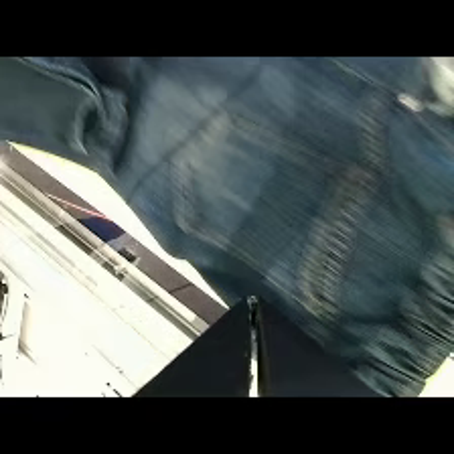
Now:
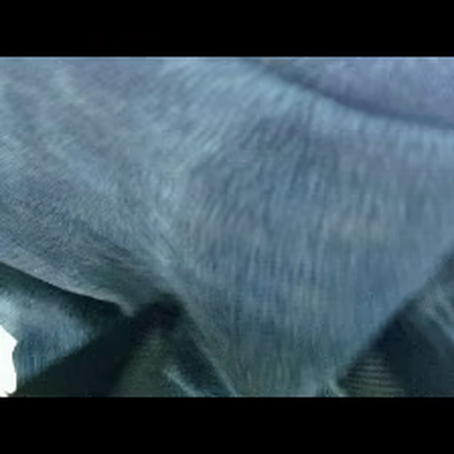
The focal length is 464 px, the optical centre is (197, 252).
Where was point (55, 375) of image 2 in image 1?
on the gripper
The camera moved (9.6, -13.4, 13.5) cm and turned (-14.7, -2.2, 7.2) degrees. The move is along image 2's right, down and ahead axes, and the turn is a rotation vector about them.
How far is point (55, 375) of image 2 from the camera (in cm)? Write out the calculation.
In image 1: it moves with the camera, so can't triangulate
Depth by eye ≈ 10.8 cm
